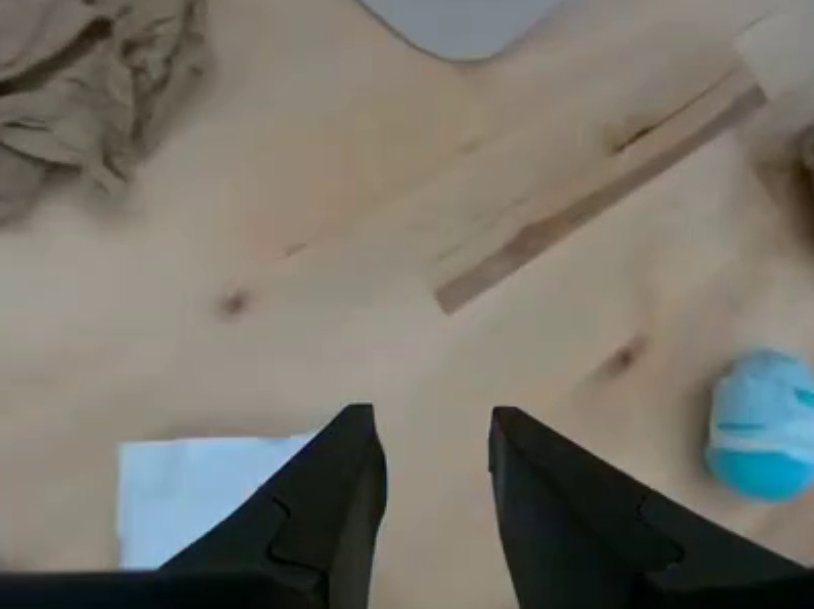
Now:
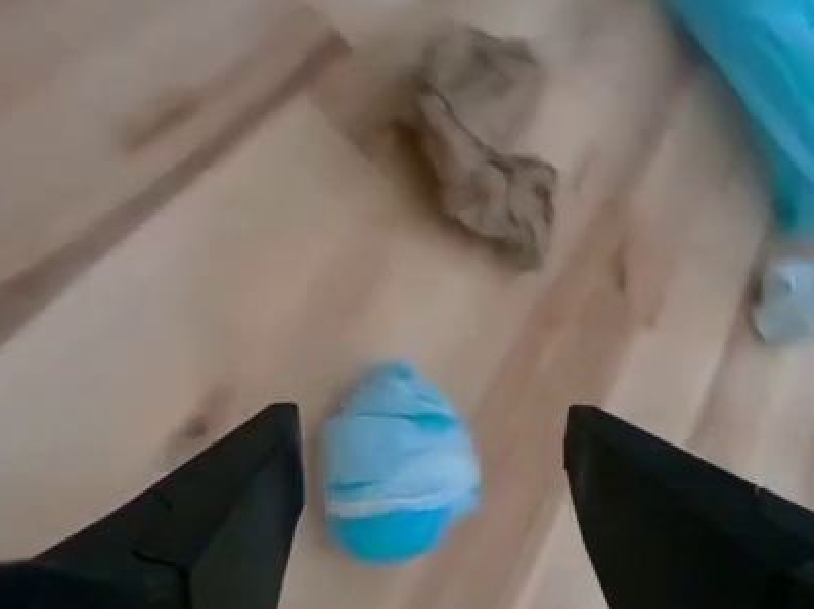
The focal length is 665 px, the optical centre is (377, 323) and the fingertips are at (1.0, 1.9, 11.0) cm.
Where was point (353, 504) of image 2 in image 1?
[745, 440]
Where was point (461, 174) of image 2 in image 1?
out of view
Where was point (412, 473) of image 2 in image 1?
[795, 428]
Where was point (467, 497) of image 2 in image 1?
out of view
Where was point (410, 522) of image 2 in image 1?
[787, 467]
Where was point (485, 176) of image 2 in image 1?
out of view
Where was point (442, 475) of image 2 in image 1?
out of view
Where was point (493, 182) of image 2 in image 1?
out of view
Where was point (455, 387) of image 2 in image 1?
out of view
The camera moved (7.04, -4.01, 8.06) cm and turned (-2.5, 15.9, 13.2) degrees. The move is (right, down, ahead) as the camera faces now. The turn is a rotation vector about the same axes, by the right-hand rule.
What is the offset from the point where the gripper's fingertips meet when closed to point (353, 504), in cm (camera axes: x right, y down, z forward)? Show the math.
Match in image 1: (745, 440)
Lens distortion: small
With the camera's turn undone = (745, 440) rotated by (2.5, -15.9, -13.2) degrees = (543, 342)
Parallax in x = 543 - 353 = 190 px
Pixels from centre = 543 - 377 = 166 px
Depth = (focal length * move right - pixels from centre * move ahead) / parallax = (665 * 7.04 - 166 * 8.06) / 190 = (4681.6 - 1337.96) / 190 = 3343.64 / 190 = 17.6 cm
Right of the camera = (x - centre x) * depth / focal length = (353 - 377) * 17.6 / 665 = -0.6 cm
Down from the camera = (y - centre y) * depth / focal length = (504 - 323) * 17.6 / 665 = 4.8 cm
From the fingertips = (right, down, depth) - fingertips = (-0.6, 4.8, 17.6) - (1.0, 1.9, 11.0) = (-1.6, 2.9, 6.6) cm
Between the fingers? no
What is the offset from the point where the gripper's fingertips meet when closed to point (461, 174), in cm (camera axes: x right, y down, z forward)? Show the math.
Match in image 1: out of view, so can't triangulate
Depth by eye: about 22.7 cm
Right of the camera = (x - centre x) * depth / focal length = (461 - 377) * 22.7 / 665 = 2.9 cm
Down from the camera = (y - centre y) * depth / focal length = (174 - 323) * 22.7 / 665 = -5.1 cm
From the fingertips = (right, down, depth) - fingertips = (2.9, -5.1, 22.7) - (1.0, 1.9, 11.0) = (1.9, -7.0, 11.7) cm
Between the fingers? no
